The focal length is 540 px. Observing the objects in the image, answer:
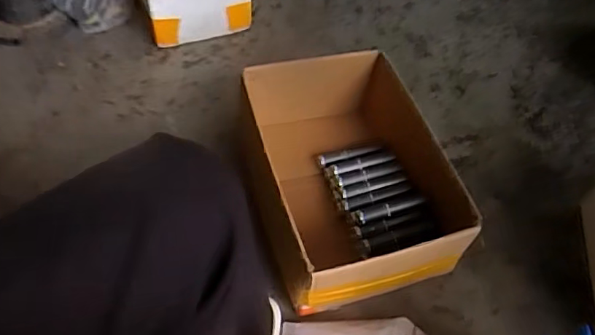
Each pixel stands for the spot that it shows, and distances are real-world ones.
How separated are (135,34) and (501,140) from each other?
85.0cm

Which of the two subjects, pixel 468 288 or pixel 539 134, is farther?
pixel 539 134

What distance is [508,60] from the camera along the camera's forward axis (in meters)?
1.281

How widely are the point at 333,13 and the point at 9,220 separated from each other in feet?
3.626

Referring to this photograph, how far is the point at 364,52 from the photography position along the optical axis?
3.356 ft

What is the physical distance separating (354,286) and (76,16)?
0.887 meters

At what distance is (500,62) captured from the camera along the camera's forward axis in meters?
1.277

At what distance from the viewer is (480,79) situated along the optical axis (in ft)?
4.063

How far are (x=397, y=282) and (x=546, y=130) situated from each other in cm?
55.9

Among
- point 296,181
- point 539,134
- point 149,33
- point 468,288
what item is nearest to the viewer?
point 468,288

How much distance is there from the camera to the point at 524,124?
1155 millimetres

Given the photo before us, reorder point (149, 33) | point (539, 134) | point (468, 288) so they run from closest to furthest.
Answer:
point (468, 288) → point (539, 134) → point (149, 33)

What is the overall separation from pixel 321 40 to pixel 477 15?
0.433 metres

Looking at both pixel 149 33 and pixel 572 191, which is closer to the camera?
pixel 572 191

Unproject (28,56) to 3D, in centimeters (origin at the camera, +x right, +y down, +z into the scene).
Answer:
(-58.6, -24.2, 116.5)

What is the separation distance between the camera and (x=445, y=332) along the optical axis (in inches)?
34.48

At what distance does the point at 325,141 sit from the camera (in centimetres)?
106.7

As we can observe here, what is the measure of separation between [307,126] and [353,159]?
5.11 inches

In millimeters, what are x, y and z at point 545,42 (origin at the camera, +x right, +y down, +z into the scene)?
(620, -312, 1335)

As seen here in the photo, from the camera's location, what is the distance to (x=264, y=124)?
1.059 meters

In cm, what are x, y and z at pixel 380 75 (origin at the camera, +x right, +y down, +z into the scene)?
(16.1, -17.9, 103.9)

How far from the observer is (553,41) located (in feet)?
4.386

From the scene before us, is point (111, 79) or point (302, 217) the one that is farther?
point (111, 79)
